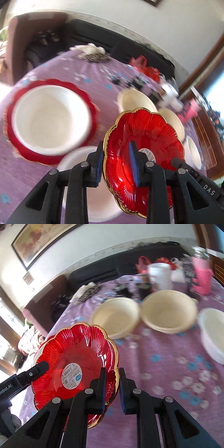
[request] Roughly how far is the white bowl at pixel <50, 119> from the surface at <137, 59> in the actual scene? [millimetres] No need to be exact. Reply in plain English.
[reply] ~1145 millimeters
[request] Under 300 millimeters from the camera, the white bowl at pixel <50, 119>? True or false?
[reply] True
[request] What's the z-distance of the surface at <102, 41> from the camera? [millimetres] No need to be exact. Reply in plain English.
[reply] The depth is 1199 millimeters.
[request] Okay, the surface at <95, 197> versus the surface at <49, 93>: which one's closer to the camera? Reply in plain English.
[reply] It's the surface at <95, 197>.
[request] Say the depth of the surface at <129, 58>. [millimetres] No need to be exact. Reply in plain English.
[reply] It's roughly 1291 millimeters from the lens.
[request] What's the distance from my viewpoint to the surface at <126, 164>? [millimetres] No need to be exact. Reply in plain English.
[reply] Maybe 111 millimeters.
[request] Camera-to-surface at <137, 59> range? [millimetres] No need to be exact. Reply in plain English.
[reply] Roughly 1083 millimeters from the viewpoint.
